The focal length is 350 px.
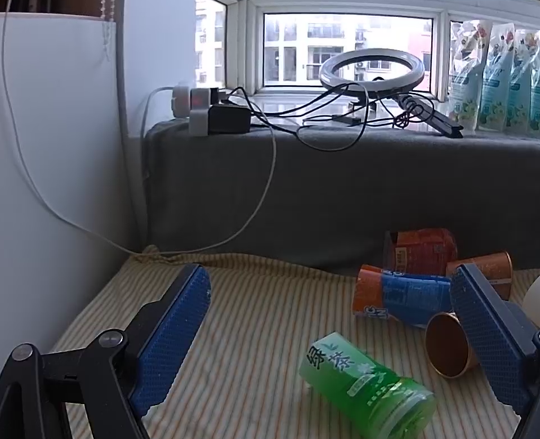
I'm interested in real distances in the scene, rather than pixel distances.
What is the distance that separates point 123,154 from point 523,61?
2.560ft

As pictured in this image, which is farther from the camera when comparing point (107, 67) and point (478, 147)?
point (107, 67)

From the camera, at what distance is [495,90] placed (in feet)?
1.742

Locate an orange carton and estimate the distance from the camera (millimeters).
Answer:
[422, 249], 431 millimeters

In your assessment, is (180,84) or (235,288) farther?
(180,84)

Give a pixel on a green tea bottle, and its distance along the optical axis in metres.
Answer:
(369, 385), 0.245 metres

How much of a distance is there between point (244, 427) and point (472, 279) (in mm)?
265

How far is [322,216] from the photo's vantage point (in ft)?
1.634

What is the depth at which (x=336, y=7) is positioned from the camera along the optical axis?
3.324ft

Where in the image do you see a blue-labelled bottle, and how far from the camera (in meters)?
(402, 297), 0.356 meters

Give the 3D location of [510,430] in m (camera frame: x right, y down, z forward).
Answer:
(0.200, 0.204, 0.214)

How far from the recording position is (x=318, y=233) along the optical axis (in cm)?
51.0

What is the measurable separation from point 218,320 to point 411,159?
13.14 inches

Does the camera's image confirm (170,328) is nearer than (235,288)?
Yes

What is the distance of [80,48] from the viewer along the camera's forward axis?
40.1cm

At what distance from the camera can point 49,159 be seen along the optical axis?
0.391m

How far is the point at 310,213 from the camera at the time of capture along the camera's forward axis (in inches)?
19.67

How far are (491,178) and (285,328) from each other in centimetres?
35.8

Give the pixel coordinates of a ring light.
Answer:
(366, 69)

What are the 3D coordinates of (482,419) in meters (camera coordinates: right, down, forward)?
(0.182, 0.195, 0.237)

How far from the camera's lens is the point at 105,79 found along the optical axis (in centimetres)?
47.5
